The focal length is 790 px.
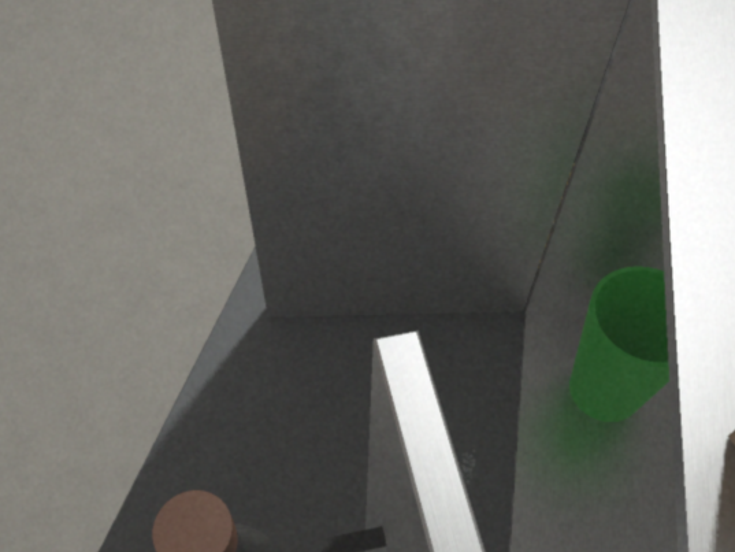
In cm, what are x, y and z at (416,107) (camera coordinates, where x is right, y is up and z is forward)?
(2.7, 9.2, 43.4)

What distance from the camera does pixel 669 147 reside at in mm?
285

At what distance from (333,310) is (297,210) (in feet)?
0.410

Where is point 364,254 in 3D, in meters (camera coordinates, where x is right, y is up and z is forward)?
(-0.002, 0.015, 0.547)

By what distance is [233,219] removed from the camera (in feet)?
5.171

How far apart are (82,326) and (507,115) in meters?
1.173

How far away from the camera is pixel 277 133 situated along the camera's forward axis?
17.56 inches

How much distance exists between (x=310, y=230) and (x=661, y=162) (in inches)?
10.82

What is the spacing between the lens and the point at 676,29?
322mm

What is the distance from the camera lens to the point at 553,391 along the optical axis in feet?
1.886

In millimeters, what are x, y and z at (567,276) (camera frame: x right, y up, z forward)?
(141, 0, 564)

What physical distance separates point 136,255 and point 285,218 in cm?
108.9

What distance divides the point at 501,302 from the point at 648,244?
4.84 inches

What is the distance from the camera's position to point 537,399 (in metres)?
0.571

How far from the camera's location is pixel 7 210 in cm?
158.2

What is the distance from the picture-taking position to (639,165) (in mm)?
465

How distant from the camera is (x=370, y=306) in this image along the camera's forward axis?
60.3cm

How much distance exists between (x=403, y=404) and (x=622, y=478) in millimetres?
365
